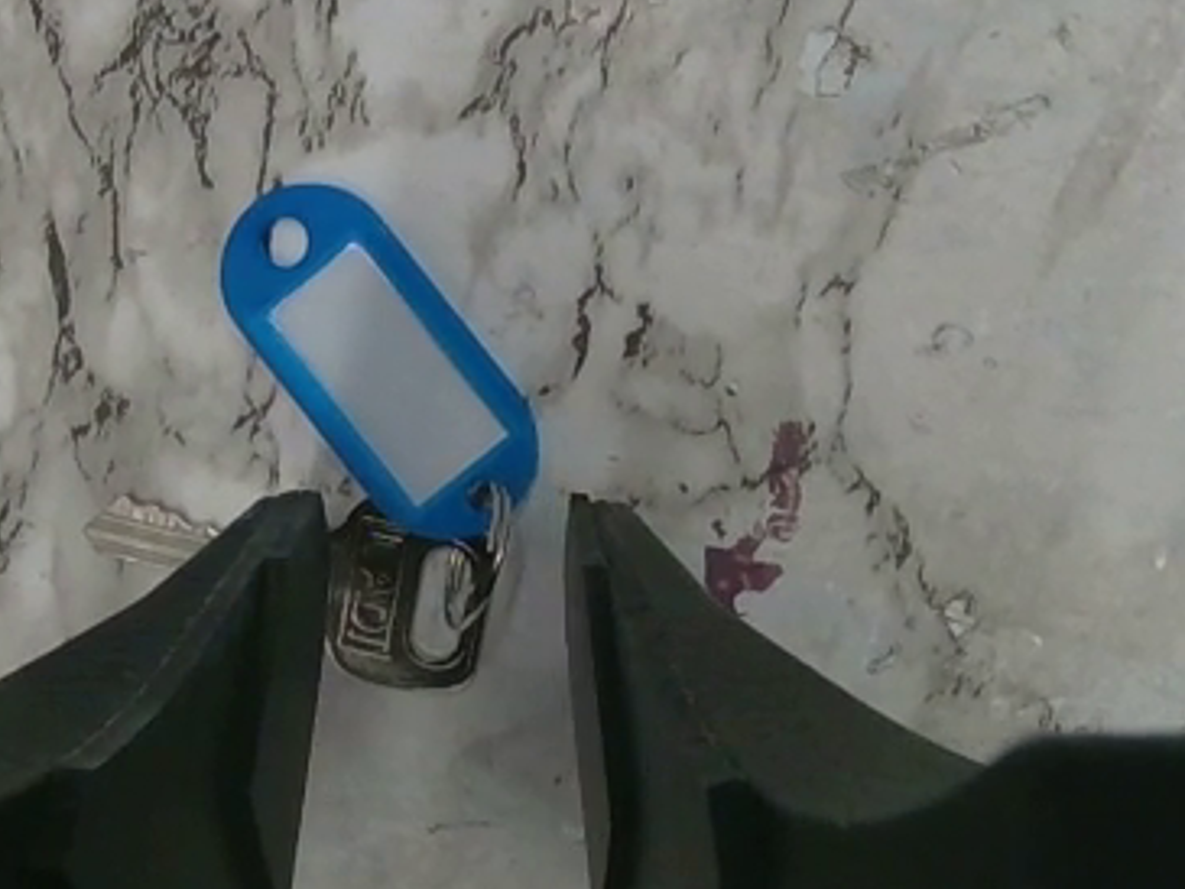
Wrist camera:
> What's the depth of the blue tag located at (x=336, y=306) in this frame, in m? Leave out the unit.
0.158
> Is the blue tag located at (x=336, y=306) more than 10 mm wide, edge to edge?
yes
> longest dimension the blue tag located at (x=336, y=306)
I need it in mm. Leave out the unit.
46
